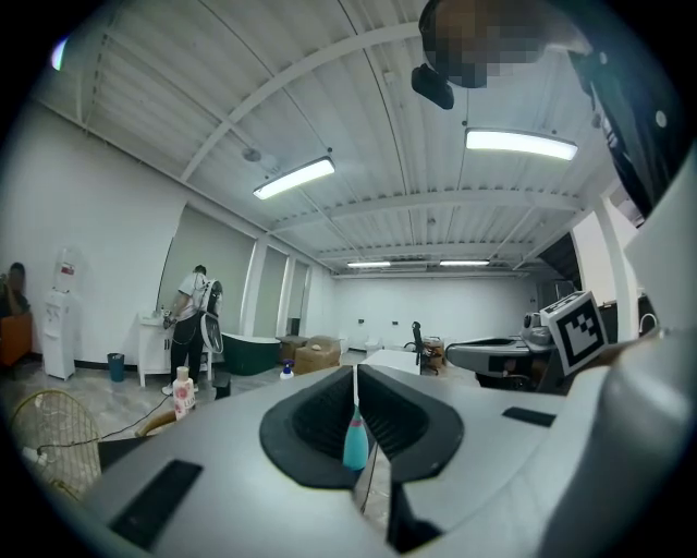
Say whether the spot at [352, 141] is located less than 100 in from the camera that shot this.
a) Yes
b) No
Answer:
a
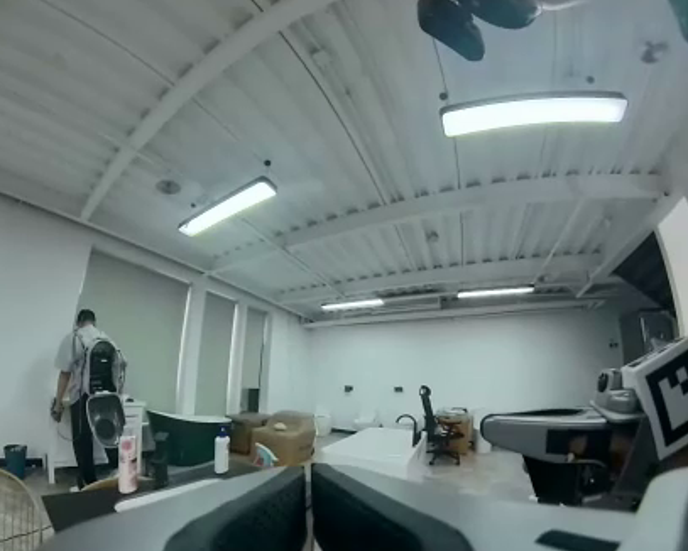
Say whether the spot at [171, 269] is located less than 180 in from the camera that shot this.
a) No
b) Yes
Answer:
b
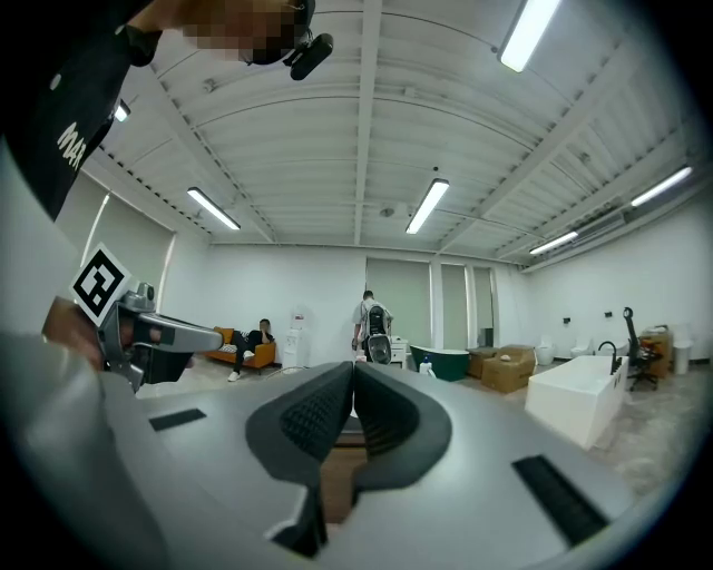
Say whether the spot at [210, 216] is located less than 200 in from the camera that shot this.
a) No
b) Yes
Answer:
b
